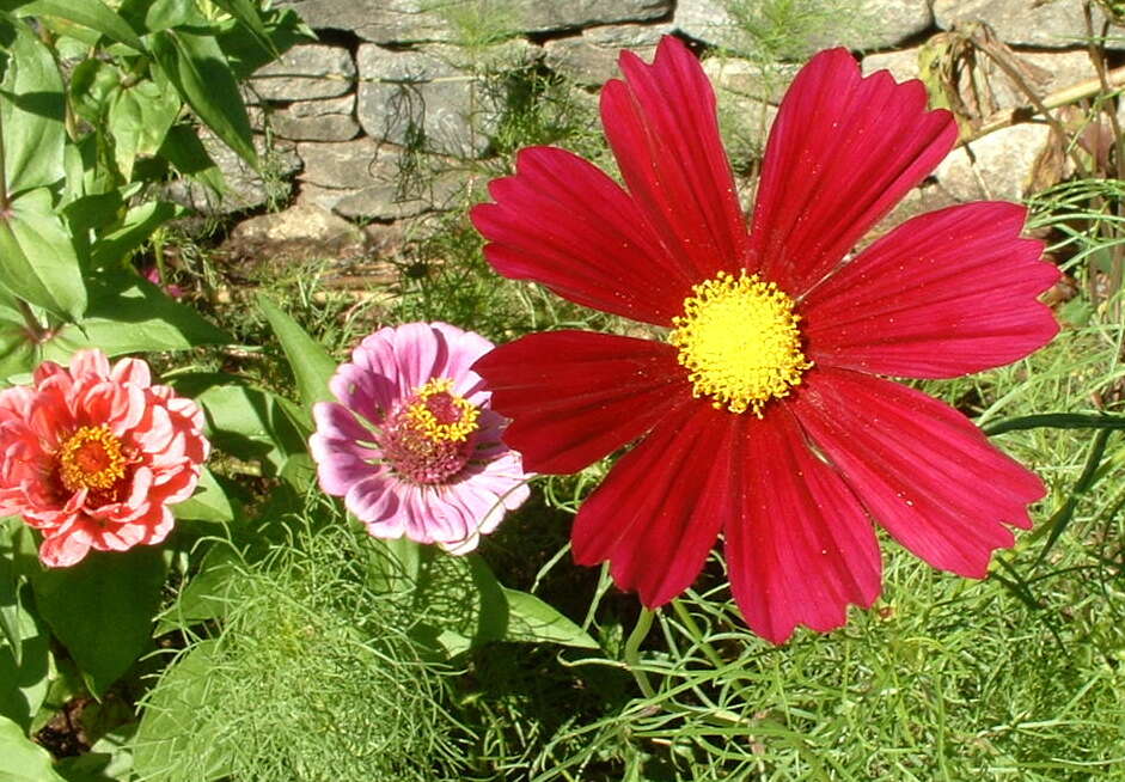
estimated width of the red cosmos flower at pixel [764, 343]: 8.0 cm.
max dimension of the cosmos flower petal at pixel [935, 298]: 3.4 cm.
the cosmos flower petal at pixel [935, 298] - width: 2.2 cm.
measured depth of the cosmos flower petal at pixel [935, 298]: 25.0 cm.
